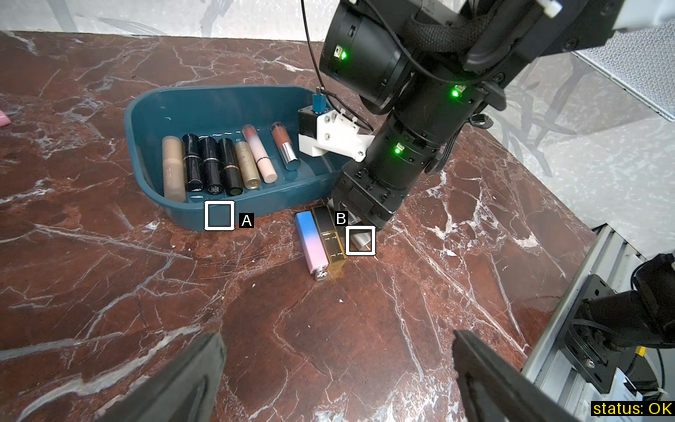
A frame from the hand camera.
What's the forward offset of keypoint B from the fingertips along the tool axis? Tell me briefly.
About 193mm.
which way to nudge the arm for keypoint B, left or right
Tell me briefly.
Right for keypoint B.
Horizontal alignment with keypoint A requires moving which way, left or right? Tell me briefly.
Hmm, left.
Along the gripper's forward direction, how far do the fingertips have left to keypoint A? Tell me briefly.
Approximately 148mm.
